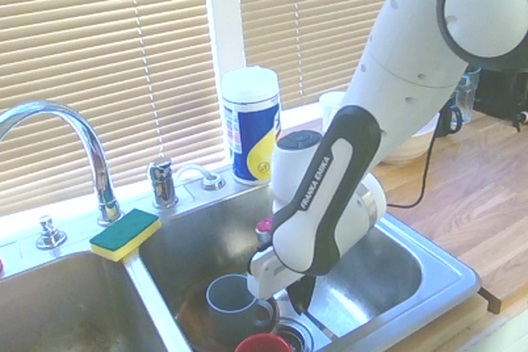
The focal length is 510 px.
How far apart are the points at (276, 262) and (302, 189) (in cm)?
21.6
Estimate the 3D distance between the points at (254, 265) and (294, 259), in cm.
15.4
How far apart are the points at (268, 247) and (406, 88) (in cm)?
36.9
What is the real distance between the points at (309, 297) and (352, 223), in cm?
29.2
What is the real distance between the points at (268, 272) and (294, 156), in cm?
19.5
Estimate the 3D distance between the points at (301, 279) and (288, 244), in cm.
24.2
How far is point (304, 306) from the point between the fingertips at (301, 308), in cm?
1.9
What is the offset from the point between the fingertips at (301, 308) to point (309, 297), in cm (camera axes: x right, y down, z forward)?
1.3, -2.4, -1.5
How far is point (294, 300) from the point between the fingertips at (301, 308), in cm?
3.2
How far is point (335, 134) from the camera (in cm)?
57.2
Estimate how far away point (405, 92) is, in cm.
54.0
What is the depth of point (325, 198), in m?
0.60
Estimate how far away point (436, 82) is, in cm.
53.8
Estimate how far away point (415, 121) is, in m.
0.56
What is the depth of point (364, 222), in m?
0.68
